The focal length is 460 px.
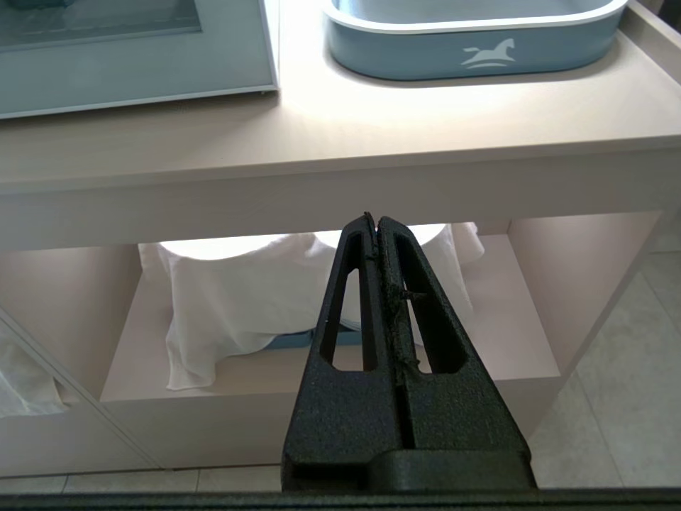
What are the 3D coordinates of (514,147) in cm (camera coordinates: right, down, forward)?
(16.3, -10.2, 43.2)

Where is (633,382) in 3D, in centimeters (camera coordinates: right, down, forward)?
(77.4, 33.5, 121.2)

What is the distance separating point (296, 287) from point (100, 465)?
73.9 centimetres

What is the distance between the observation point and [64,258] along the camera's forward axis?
2.446ft

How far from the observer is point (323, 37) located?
601 millimetres

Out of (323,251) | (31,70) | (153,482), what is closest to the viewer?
(31,70)

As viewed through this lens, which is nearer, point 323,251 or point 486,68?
point 486,68

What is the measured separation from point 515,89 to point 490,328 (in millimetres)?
507

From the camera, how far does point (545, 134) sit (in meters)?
0.44

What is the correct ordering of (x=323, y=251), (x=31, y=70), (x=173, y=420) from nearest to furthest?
(x=31, y=70) < (x=323, y=251) < (x=173, y=420)

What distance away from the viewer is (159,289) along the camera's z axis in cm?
97.4

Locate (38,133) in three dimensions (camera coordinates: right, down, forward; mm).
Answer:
(-322, -130, 485)

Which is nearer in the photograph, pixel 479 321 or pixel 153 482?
pixel 479 321

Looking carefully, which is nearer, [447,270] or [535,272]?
[447,270]

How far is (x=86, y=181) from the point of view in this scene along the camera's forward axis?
1.435 ft

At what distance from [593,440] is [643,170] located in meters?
0.91

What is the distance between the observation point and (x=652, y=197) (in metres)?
0.50

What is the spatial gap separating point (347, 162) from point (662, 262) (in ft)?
4.67

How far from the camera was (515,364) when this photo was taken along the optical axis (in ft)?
2.73

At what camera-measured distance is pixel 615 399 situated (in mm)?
1185

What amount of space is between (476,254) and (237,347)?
0.46 m

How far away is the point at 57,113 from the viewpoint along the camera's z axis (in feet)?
1.67

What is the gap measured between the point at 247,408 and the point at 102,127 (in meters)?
0.57
